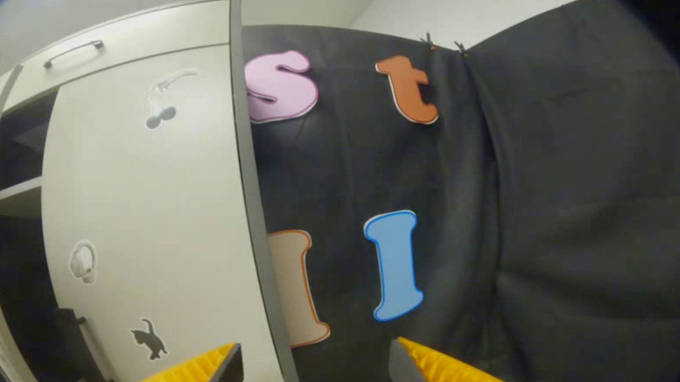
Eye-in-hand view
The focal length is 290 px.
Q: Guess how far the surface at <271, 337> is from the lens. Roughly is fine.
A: 24 centimeters
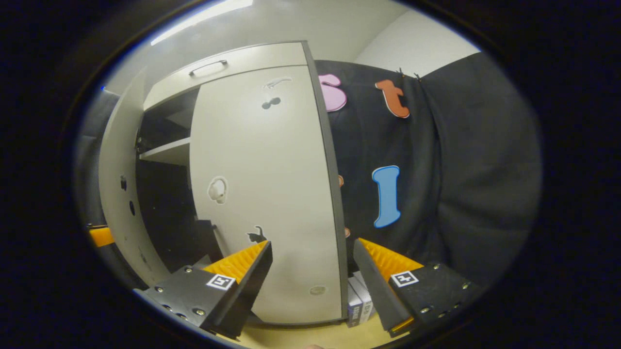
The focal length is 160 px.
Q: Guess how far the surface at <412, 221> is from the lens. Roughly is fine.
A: 63 centimeters
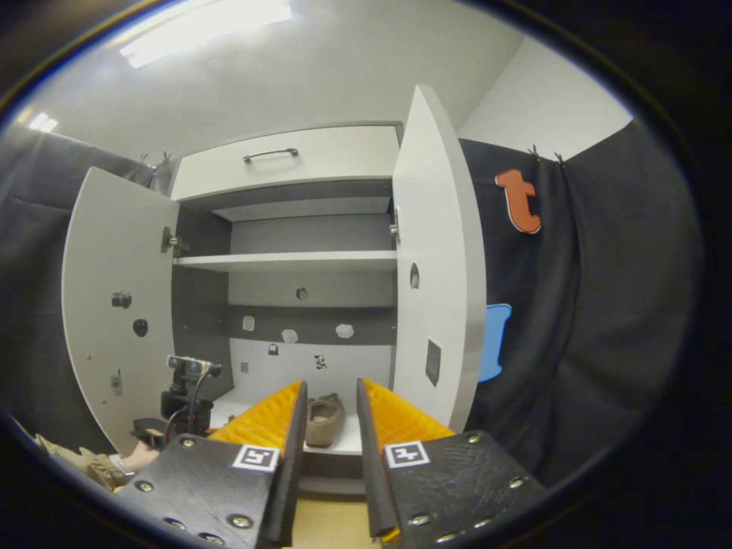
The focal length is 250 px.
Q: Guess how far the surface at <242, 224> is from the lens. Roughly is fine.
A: 68 centimeters
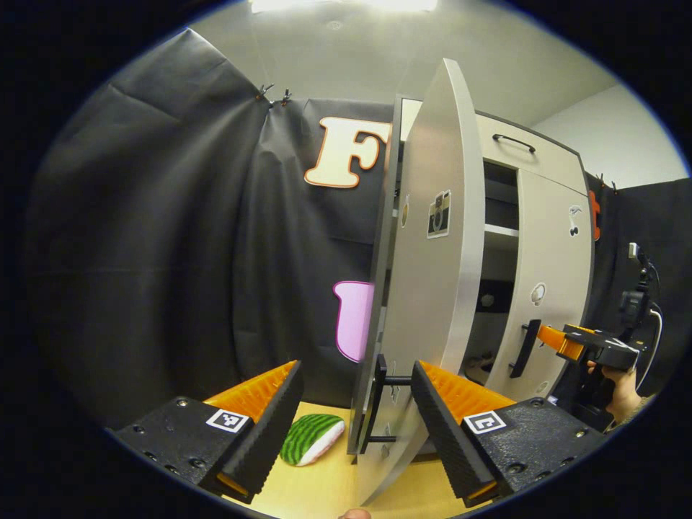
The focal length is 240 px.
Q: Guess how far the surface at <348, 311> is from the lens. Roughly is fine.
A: 70 centimeters
